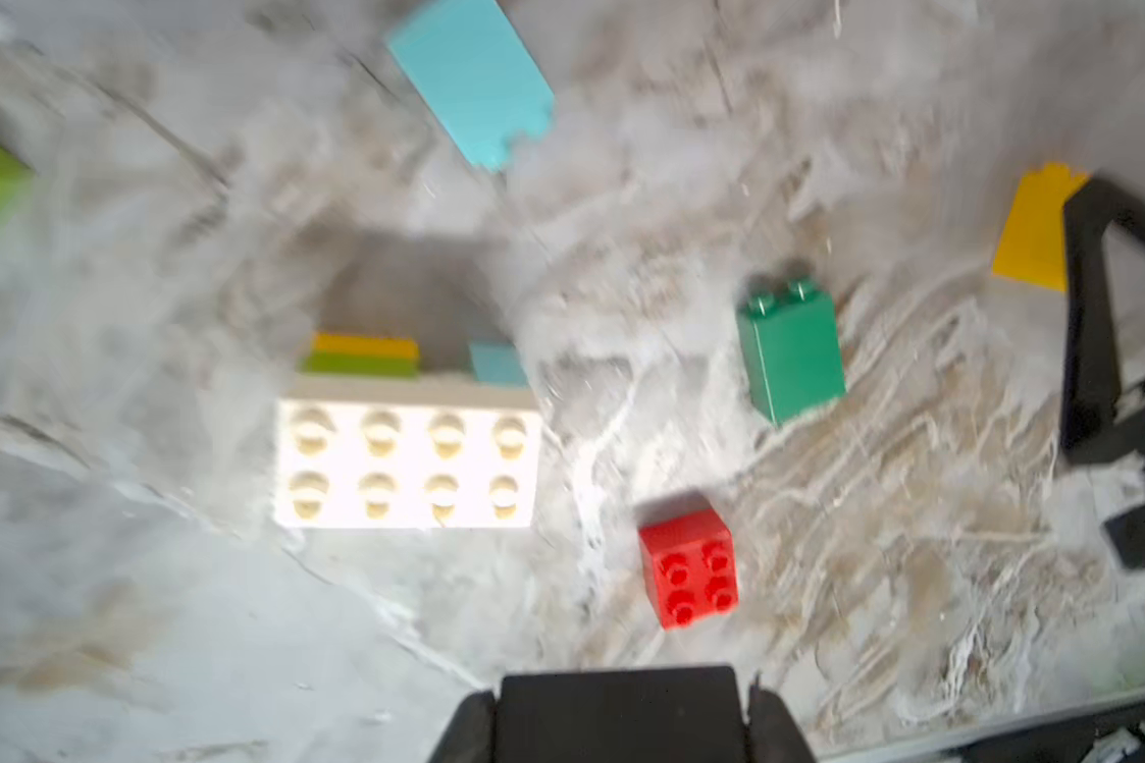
Hey, how wide's the red plastic brick, in centimeters? Roughly is fine. Tell me briefly. Answer: My estimate is 3 cm.
I want to know how far the red plastic brick is from the camera. Answer in centimeters. Roughly is fine. Tell me briefly. Answer: Roughly 26 cm.
